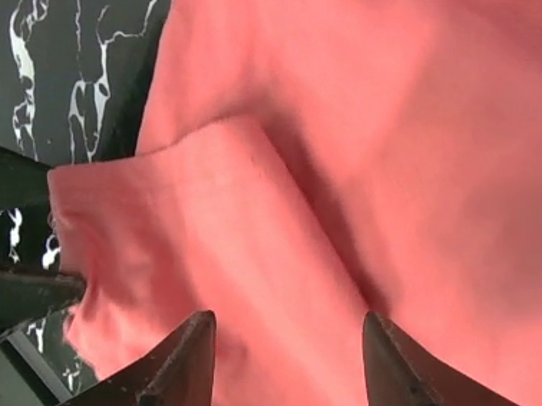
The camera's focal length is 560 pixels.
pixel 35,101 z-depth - 30.4 centimetres
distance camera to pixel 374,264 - 19.3 centimetres
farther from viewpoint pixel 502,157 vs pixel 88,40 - pixel 88,40
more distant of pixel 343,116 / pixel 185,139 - pixel 185,139
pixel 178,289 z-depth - 23.4 centimetres
